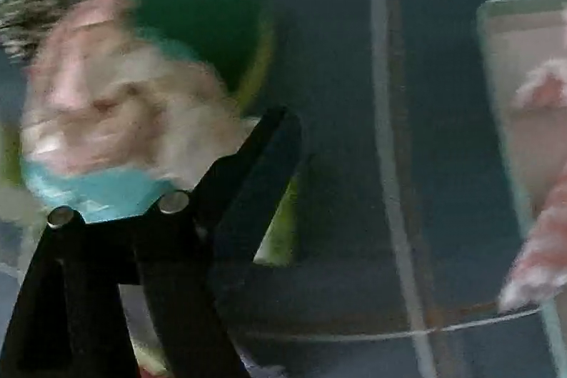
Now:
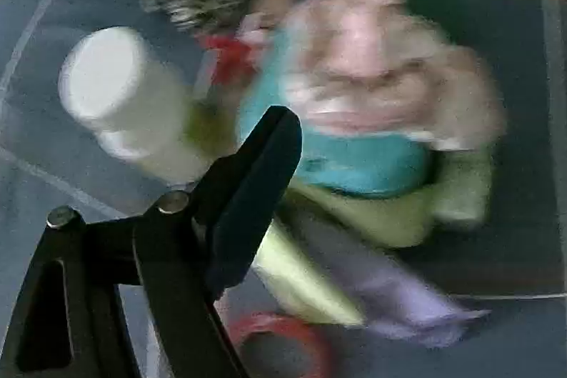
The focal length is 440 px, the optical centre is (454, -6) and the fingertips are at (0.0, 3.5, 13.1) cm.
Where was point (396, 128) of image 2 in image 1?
[120, 166]
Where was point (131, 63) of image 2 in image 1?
out of view
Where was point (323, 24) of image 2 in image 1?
[58, 51]
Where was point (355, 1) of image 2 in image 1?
[73, 23]
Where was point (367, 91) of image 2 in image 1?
[91, 125]
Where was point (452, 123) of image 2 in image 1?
[172, 155]
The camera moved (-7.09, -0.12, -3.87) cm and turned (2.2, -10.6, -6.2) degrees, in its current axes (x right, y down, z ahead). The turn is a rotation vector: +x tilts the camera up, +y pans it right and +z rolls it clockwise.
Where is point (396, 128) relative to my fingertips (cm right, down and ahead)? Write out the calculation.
Match in image 1: (120, 166)
Lens distortion: too large to triangulate
Depth by eye ≈ 16.0 cm
Right of the camera ≈ -2.2 cm
Down from the camera ≈ 5.1 cm
Offset = (right, down, depth) - fingertips = (-2.2, 5.1, 16.0) - (0.0, 3.5, 13.1) = (-2.2, 1.6, 2.9) cm
Between the fingers? no
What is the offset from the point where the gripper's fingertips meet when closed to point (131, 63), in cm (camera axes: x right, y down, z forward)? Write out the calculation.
Match in image 1: out of view, so can't triangulate
Depth by eye ≈ 16.3 cm
Right of the camera ≈ -15.1 cm
Down from the camera ≈ 3.3 cm
Offset = (right, down, depth) - fingertips = (-15.1, 3.3, 16.3) - (0.0, 3.5, 13.1) = (-15.1, -0.2, 3.2) cm
Between the fingers? no
